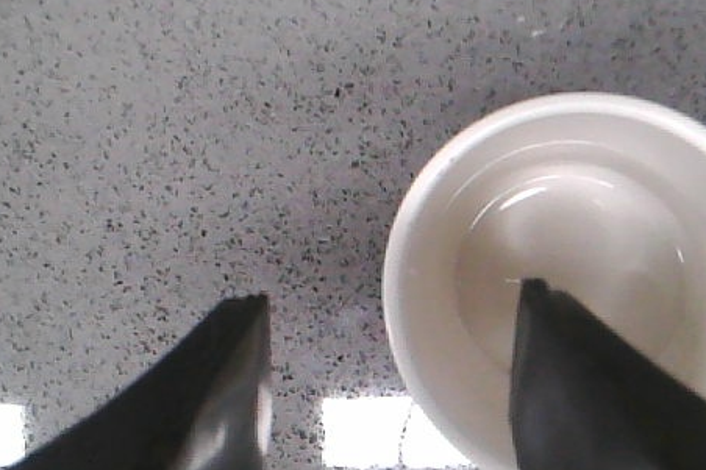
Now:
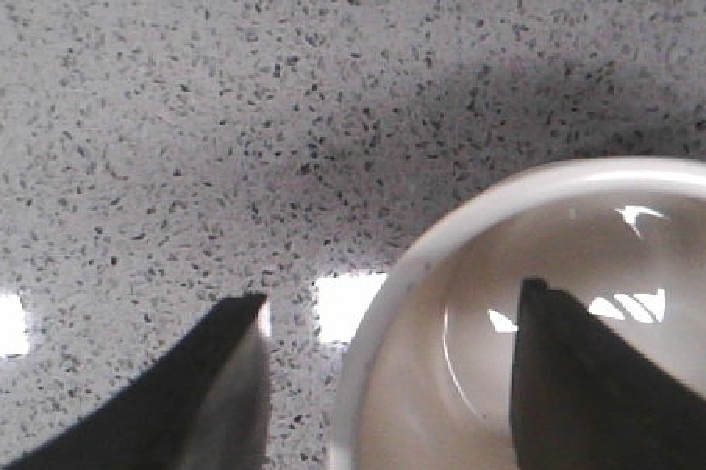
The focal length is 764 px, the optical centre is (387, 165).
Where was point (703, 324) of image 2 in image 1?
[656, 282]
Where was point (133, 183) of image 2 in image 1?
[223, 175]
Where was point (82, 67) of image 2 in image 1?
[191, 89]
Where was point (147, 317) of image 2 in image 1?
[226, 278]
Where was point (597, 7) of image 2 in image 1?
[574, 49]
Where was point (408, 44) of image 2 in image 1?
[436, 74]
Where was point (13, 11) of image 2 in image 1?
[143, 48]
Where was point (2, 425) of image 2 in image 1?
[101, 367]
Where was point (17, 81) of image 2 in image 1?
[142, 99]
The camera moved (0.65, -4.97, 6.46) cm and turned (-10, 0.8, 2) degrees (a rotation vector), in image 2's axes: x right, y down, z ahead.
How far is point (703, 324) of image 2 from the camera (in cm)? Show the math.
Same point in image 1: (656, 282)
Lens distortion: small
Without the rotation = (656, 282) rotated by (10, -0.8, -2) degrees = (643, 138)
Parallax in y = 138 − 324 = -186 px
Pixels from centre = 138 − 165 = -27 px
Depth = (focal length × move down − pixels from centre × move ahead) / parallax = (764 × (-4.97) − (-27) × 6.46) / (-186) = (-3797.08 − (-174.42)) / (-186) = -3622.66 / (-186) = 19.5 cm
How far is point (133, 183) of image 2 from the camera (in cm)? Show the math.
Same point in image 1: (223, 175)
Lens distortion: small
Without the rotation = (223, 175) rotated by (10, -0.8, -2) degrees = (208, 46)
Parallax in y = 46 − 183 = -137 px
Pixels from centre = 46 − 165 = -119 px
Depth = (focal length × move down − pixels from centre × move ahead) / parallax = (764 × (-4.97) − (-119) × 6.46) / (-137) = (-3797.08 − (-768.74)) / (-137) = -3028.34 / (-137) = 22.1 cm
